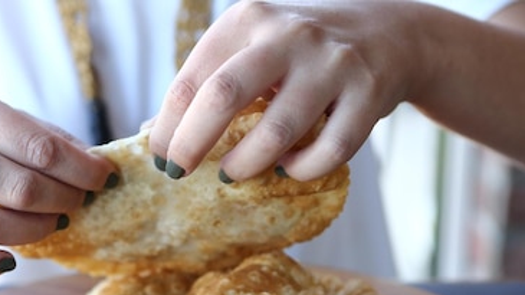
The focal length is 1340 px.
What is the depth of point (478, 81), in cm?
73.1
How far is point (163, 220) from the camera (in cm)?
66.0
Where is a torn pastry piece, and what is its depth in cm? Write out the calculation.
Pixel: (192, 213)
Edges: (16, 248), (347, 187)
Span in pixels = √((347 − 16)² + (248 − 187)²) = 337 px
Real span ≈ 16.5 cm
Depth = focal length × real span ÷ span in pixels = 1340 × 16.5 ÷ 337 = 65.6 cm
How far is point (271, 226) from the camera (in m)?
0.664
